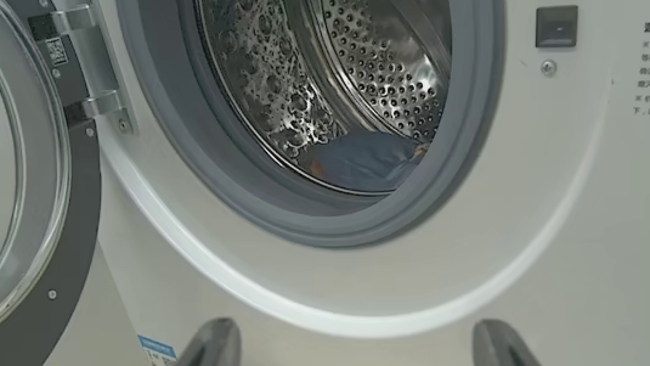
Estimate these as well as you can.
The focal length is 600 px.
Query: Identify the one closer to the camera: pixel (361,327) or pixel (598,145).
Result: pixel (598,145)
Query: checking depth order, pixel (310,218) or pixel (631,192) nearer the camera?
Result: pixel (631,192)
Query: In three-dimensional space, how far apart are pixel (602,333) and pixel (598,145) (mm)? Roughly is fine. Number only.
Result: 120
